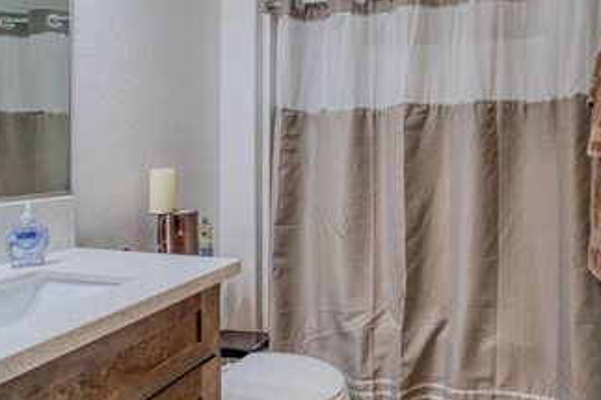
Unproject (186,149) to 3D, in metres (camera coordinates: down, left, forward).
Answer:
(-0.20, 0.40, 1.97)

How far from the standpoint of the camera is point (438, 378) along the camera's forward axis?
1.97 meters

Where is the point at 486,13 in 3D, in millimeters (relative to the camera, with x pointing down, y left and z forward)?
(-726, -724, 1714)

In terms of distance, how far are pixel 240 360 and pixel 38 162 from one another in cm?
89

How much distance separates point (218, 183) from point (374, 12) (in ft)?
3.21

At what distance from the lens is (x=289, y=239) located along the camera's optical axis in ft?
7.14

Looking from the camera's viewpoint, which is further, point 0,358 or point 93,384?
point 93,384

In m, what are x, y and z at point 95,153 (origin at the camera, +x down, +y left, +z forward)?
(-0.15, 0.58, 1.61)

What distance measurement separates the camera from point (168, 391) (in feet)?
3.57

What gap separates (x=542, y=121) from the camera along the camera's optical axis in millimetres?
1665

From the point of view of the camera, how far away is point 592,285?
5.27ft

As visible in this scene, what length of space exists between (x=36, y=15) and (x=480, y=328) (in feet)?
5.79

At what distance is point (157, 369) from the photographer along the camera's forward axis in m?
1.06

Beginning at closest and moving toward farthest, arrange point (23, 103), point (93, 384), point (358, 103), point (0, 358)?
point (0, 358) → point (93, 384) → point (23, 103) → point (358, 103)

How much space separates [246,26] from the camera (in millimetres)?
2050

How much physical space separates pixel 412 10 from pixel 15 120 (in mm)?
1348

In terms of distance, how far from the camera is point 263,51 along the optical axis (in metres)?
2.10

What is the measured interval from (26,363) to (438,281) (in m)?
1.47

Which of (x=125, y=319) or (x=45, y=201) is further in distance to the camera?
(x=45, y=201)

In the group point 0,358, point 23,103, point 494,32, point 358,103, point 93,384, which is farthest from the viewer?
point 358,103

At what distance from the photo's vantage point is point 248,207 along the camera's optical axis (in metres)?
2.13

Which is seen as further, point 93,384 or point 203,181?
point 203,181

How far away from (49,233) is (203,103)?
78 cm
